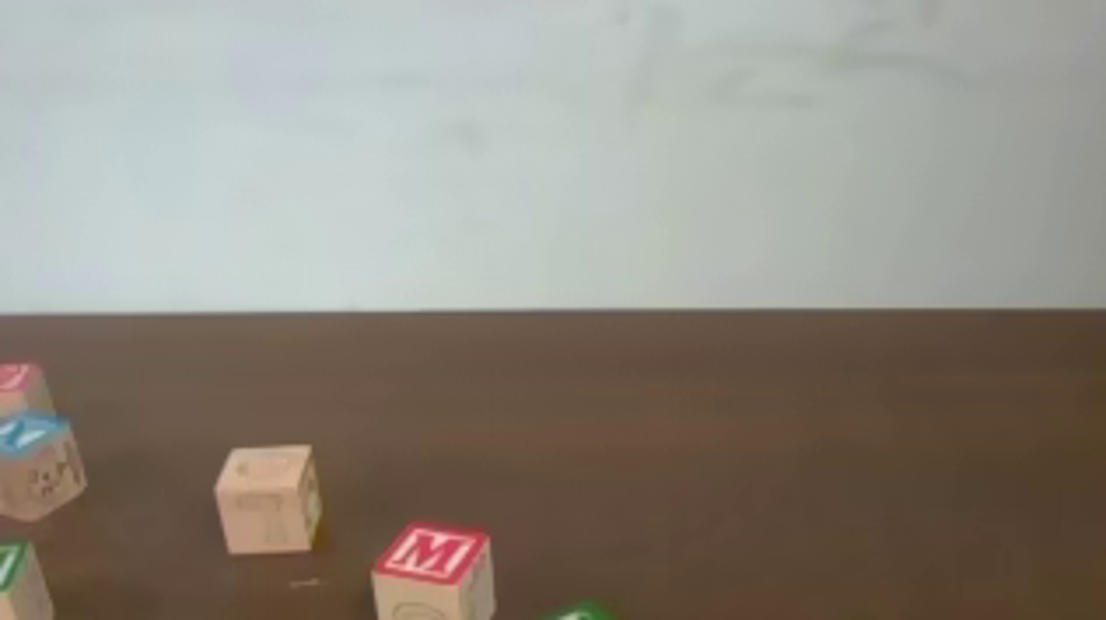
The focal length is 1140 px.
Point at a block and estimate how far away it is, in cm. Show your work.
Location: (439, 572)
Edges: (376, 591), (491, 591)
Span in the image = 491 - 376 = 115 px
True span ~ 3.8 cm
Depth = focal length * true span / span in the image = 1140 * 3.8 / 115 = 37.7 cm
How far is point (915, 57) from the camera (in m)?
0.560
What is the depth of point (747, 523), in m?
0.447
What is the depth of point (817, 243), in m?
0.609
